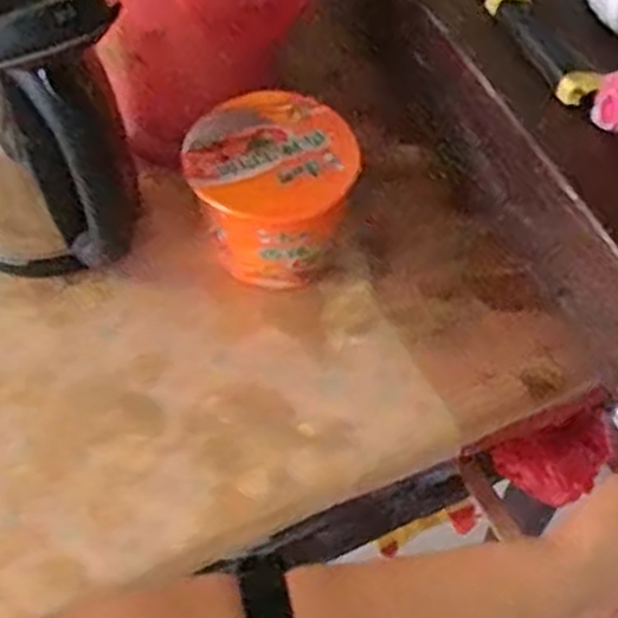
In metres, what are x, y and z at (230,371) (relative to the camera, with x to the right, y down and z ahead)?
(-0.062, 0.051, 0.738)

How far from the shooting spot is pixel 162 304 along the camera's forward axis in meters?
0.803

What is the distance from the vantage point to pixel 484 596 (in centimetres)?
37.8

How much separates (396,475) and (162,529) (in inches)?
7.11

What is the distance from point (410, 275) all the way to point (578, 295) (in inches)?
6.14

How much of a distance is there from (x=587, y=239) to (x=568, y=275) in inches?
1.24

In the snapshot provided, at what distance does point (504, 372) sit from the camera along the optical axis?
73.3 centimetres

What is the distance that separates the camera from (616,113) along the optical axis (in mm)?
605

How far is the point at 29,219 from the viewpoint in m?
0.760

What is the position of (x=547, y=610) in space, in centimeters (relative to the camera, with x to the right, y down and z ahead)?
(10.3, 13.1, 38.4)

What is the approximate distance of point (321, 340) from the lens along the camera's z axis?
741 mm

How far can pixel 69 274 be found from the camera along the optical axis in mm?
782

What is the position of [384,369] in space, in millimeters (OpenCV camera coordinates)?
(60, 50, 727)

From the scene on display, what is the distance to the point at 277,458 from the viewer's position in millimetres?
679

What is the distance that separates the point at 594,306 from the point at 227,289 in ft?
1.048

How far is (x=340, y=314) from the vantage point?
76.0cm
